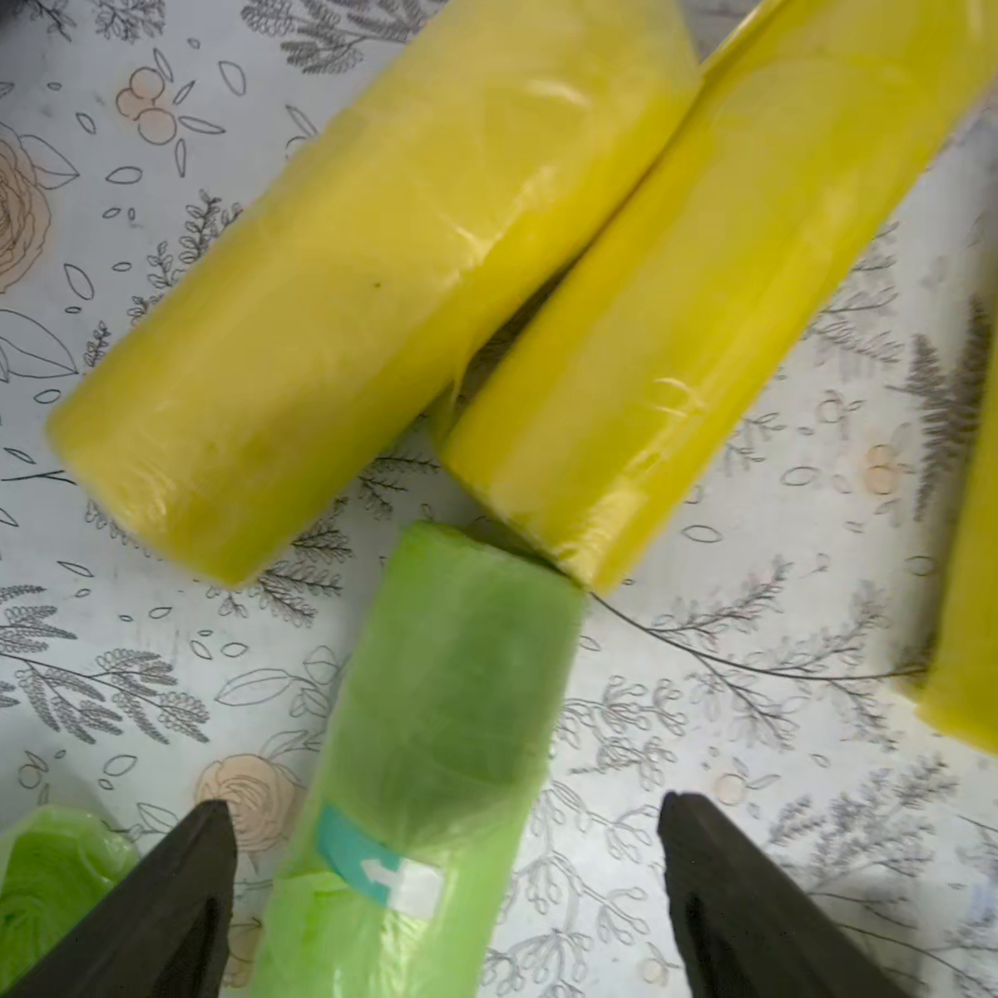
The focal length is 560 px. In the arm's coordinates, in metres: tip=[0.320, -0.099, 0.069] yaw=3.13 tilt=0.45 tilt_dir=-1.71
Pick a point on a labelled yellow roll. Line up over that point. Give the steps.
Labelled yellow roll: at (840, 88)
Where the gripper would land: (438, 780)
Gap right in the picture ≈ 0.078 m
Gap up in the picture ≈ 0.125 m
Picture right, in the arm's axes = (cos(yaw), sin(yaw)) = (cos(3.13), sin(3.13)) = (-1.000, 0.012)
Picture up, in the arm's axes = (-sin(yaw), cos(yaw)) = (-0.012, -1.000)
Move = gap right × picture right + gap up × picture up = 0.078 × (-1.000, 0.012) + 0.125 × (-0.012, -1.000) = (-0.080, -0.124) m
Goal = tip + move = (0.320, -0.099) + (-0.080, -0.124) = (0.240, -0.223) m
Length of the move = √((-0.080)² + (-0.124)²) = 0.148 m
Lined up before moving (within 0.02 m)? 0.148 ≥ 0.02, so no
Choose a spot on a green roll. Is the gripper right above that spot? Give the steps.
Green roll: at (385, 902)
Where the gripper would land: (438, 780)
Gap right in the picture ≈ -0.010 m
Gap up in the picture ≈ -0.022 m
Picture right, in the arm's axes = (cos(yaw), sin(yaw)) = (cos(3.13), sin(3.13)) = (-1.000, 0.012)
Picture up, in the arm's axes = (-sin(yaw), cos(yaw)) = (-0.012, -1.000)
Move = gap right × picture right + gap up × picture up = -0.010 × (-1.000, 0.012) + (-0.022) × (-0.012, -1.000) = (0.010, 0.022) m
Goal = tip + move = (0.320, -0.099) + (0.010, 0.022) = (0.330, -0.077) m
Length of the move = √(0.010² + 0.022²) = 0.024 m
Lined up (within 0.02 m)? 0.024 ≥ 0.02, so no
